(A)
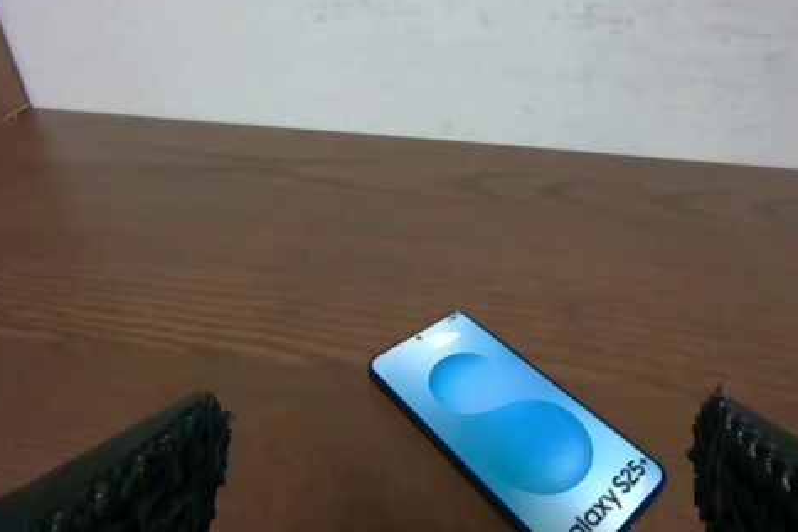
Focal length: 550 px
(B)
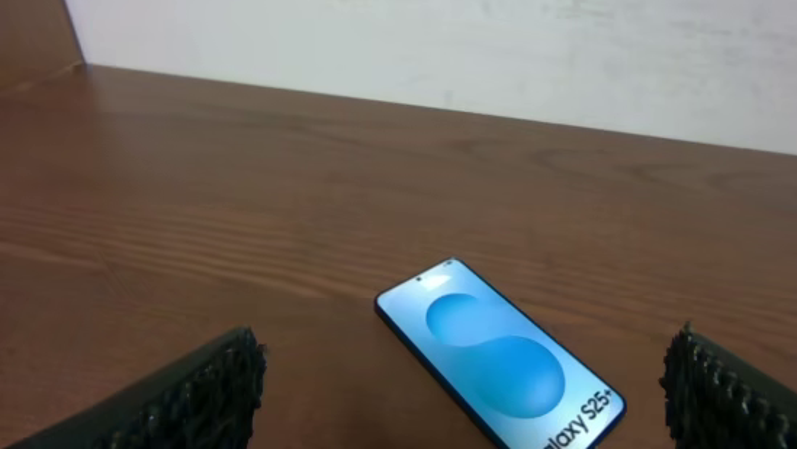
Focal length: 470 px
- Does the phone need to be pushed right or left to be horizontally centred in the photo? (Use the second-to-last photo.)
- Left
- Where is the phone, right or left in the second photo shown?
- Right
